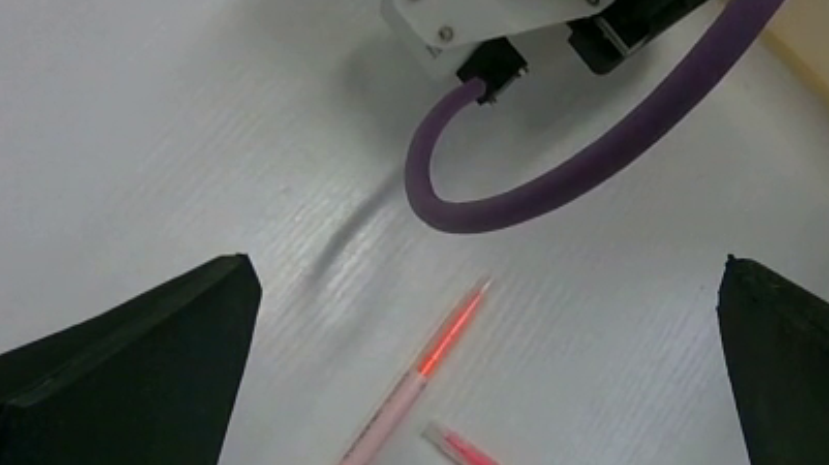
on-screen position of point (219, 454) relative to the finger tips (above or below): below
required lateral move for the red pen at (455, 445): left
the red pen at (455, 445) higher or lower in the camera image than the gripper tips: lower
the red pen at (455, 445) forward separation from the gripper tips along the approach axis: 5.4 cm
